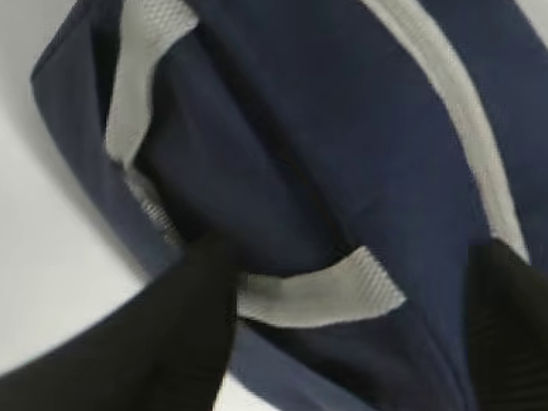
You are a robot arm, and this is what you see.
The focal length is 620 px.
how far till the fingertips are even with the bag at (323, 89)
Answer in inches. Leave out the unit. 2.9
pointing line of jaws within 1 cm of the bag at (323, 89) No
